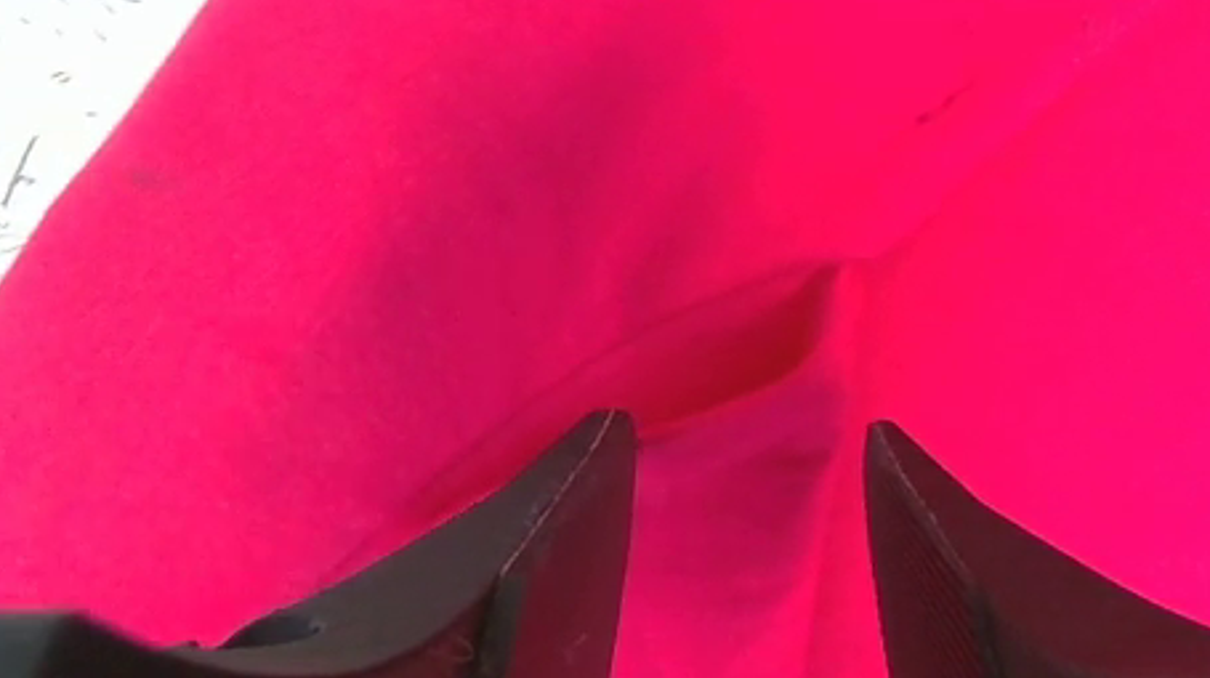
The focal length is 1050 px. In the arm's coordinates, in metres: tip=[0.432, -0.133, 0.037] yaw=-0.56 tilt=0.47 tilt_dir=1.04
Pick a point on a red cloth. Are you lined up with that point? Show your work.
Red cloth: at (1075, 67)
Where the gripper would land: (742, 399)
Gap right in the image ≈ 0.046 m
Gap up in the image ≈ 0.049 m
Image right, in the arm's axes = (cos(yaw), sin(yaw)) = (cos(-0.56), sin(-0.56)) = (0.847, -0.531)
Image up, in the arm's axes = (-sin(yaw), cos(yaw)) = (0.531, 0.847)
Move = gap right × image right + gap up × image up = 0.046 × (0.847, -0.531) + 0.049 × (0.531, 0.847) = (0.065, 0.017) m
New position = tip + move = (0.432, -0.133) + (0.065, 0.017) = (0.497, -0.116) m
Length of the move = √(0.065² + 0.017²) = 0.067 m
Lined up (within 0.02 m)? 0.067 ≥ 0.02, so no
